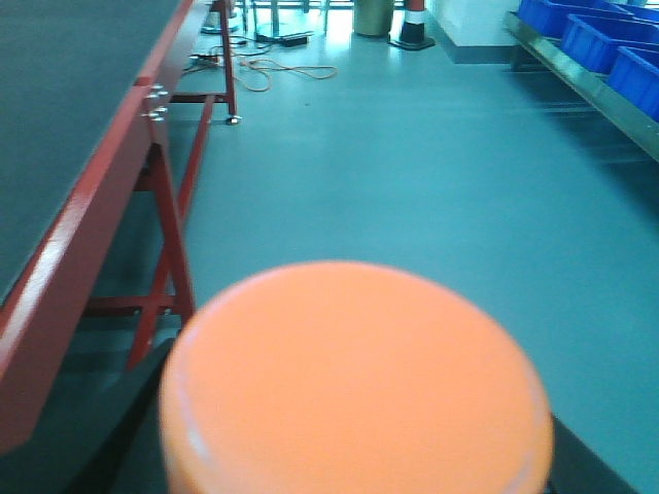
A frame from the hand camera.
- farther from viewpoint point x=554, y=23 vs the smooth orange round cap at x=355, y=382: point x=554, y=23
- point x=276, y=67 depth value (meters): 2.89
- point x=488, y=148 range from camera (meters): 2.25
- measured depth of point x=387, y=232 (meters): 1.79
- d(point x=488, y=148, the smooth orange round cap at x=355, y=382) (meters): 2.32
- depth of point x=84, y=177 (meters): 0.71
